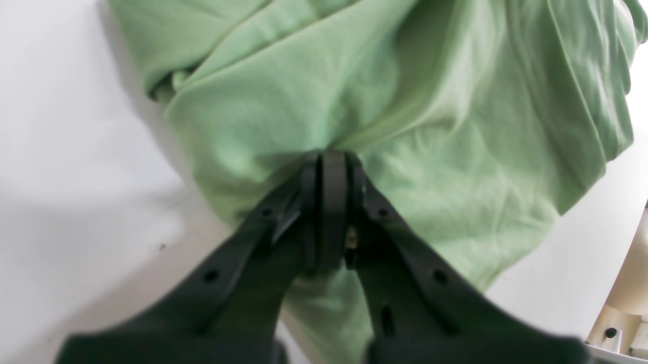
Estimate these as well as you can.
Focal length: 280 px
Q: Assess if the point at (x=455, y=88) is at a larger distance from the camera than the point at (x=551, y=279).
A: No
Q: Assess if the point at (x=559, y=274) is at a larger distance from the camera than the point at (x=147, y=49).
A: Yes
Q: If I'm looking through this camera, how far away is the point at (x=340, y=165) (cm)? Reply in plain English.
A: The point at (x=340, y=165) appears at a camera distance of 9.6 centimeters.
